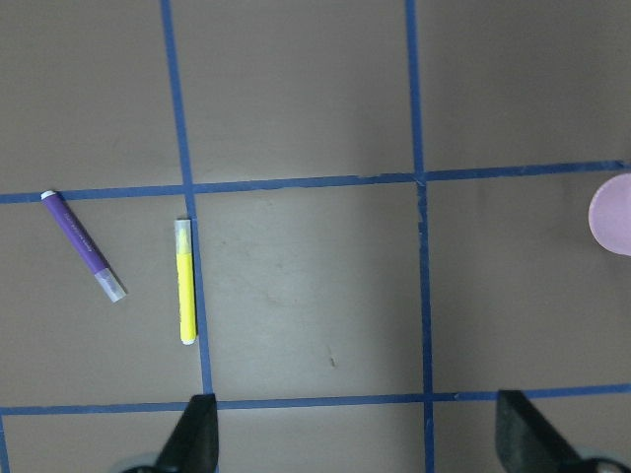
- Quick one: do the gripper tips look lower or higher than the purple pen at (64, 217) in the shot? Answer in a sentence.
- In the shot, the gripper tips appear lower than the purple pen at (64, 217).
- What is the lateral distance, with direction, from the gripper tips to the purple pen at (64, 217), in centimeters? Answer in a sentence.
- The side offset from the fingertips to the purple pen at (64, 217) works out to 27.8 cm left.
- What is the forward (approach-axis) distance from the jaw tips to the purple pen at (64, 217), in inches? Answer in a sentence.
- To be level with the purple pen at (64, 217), the gripper must still advance 12.5 in.
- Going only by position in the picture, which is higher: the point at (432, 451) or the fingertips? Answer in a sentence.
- In the picture, the fingertips appear higher than the point at (432, 451).
